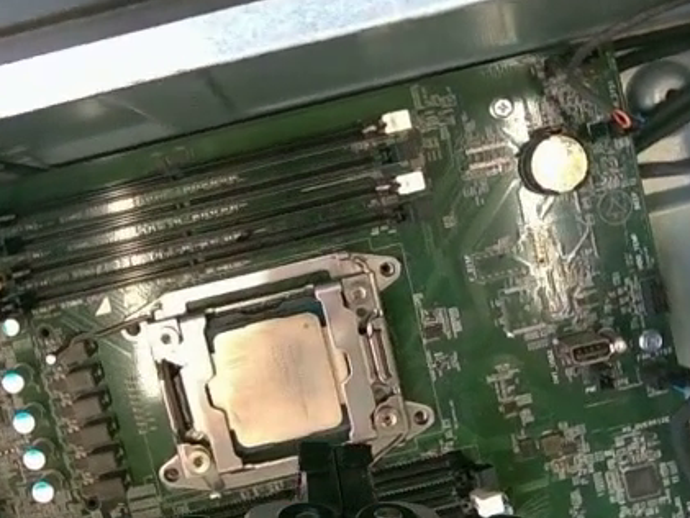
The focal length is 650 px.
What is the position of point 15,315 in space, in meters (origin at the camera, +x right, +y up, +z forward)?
(-0.117, -0.020, 0.223)

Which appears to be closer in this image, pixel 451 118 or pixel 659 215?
pixel 451 118

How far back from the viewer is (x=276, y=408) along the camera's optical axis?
0.231 metres

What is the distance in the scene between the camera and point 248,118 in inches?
8.75

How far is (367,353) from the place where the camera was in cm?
23.3

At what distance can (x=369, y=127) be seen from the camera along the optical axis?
0.224 meters

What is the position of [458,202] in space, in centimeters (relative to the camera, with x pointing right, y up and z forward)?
(4.0, 2.0, 23.6)

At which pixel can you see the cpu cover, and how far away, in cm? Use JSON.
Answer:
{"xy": [263, 305], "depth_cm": 23.0}

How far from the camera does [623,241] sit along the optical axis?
0.243 meters

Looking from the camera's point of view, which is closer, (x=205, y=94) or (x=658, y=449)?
(x=205, y=94)

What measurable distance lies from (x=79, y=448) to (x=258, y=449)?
0.216 feet

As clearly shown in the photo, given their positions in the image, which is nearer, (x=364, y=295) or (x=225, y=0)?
(x=225, y=0)

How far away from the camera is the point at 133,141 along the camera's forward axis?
0.718 ft

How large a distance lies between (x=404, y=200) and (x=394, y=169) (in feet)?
0.042

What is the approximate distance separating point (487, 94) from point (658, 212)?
8.4cm

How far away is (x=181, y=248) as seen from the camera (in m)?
0.229

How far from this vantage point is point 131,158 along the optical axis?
0.223 metres
